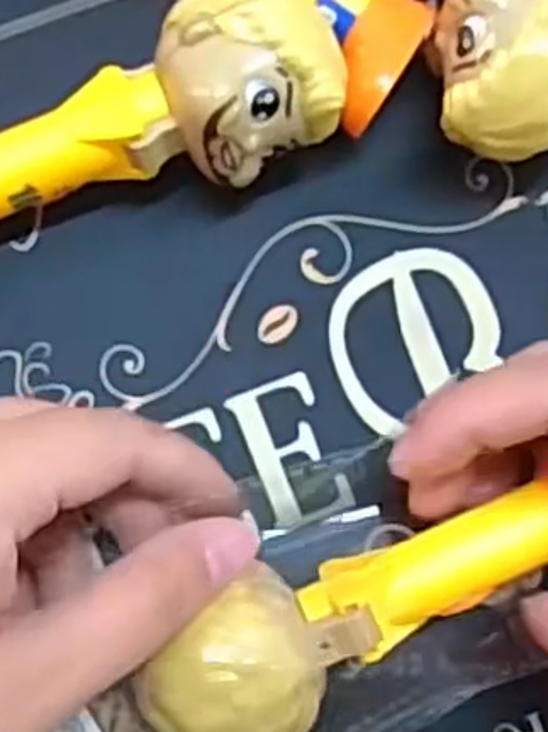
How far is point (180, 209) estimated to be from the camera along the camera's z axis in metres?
0.277

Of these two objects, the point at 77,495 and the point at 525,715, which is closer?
the point at 77,495

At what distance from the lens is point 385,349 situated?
0.902 ft

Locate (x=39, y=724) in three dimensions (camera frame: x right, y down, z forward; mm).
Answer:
(-44, 68, 187)

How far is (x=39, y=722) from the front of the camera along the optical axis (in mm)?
187

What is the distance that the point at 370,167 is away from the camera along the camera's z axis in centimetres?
28.1

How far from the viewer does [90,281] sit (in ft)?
0.894

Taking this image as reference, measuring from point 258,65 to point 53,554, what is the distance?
0.127 metres

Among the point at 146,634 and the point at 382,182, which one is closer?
the point at 146,634

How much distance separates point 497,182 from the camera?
0.931 ft

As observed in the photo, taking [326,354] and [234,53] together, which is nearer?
[234,53]

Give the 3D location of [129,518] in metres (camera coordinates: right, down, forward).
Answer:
(-0.035, 0.037, 0.241)

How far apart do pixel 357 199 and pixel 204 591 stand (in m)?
0.118

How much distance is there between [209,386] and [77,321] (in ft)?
0.128

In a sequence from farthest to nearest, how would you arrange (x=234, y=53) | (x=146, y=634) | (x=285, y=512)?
(x=285, y=512)
(x=234, y=53)
(x=146, y=634)

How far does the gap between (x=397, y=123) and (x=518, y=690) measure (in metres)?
0.153

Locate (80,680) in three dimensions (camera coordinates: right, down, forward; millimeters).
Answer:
(-37, 61, 192)

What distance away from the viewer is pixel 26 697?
184mm

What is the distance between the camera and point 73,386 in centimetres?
26.8

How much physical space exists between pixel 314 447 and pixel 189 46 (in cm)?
10.3

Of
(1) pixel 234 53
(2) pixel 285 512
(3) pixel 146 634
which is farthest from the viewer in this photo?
(2) pixel 285 512

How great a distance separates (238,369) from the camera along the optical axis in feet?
0.890

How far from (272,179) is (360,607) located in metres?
0.118
